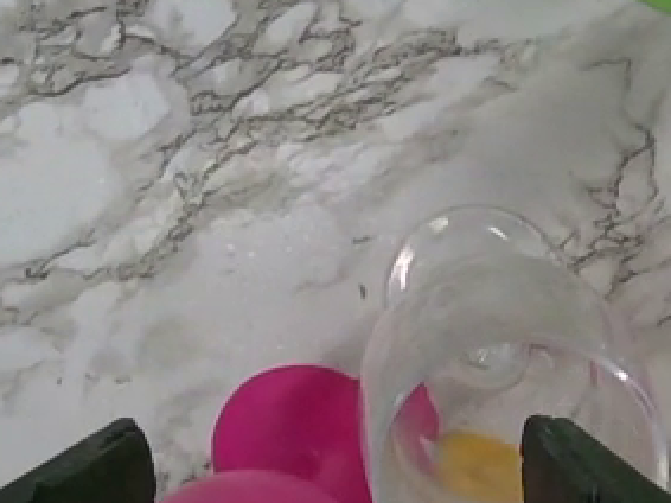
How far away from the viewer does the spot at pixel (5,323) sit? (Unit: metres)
About 0.372 meters
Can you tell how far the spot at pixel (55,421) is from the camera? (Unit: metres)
About 0.376 meters
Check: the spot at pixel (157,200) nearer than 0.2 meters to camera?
No
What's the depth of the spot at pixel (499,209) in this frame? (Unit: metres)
About 0.346 meters
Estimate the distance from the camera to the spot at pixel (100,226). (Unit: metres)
About 0.363 meters
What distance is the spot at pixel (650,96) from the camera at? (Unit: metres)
About 0.334 meters
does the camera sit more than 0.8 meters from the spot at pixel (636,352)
No
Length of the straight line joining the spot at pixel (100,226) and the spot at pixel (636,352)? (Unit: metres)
About 0.210 meters
